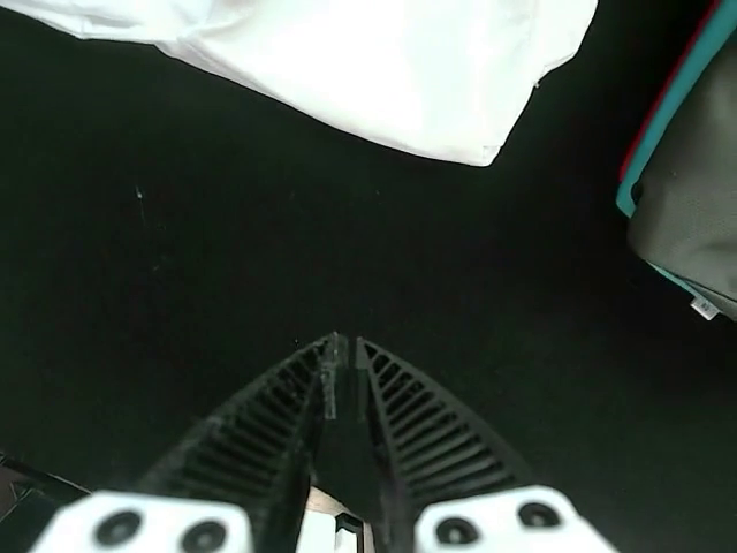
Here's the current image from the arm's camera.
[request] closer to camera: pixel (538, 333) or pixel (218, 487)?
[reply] pixel (218, 487)
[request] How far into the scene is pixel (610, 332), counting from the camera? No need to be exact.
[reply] 27 cm
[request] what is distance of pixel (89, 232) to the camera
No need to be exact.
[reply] 25 cm
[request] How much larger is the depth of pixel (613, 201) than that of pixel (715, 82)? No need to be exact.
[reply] 6 cm
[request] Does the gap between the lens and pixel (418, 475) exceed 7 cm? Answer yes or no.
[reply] yes
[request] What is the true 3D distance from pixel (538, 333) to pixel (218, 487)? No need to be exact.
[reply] 22 cm
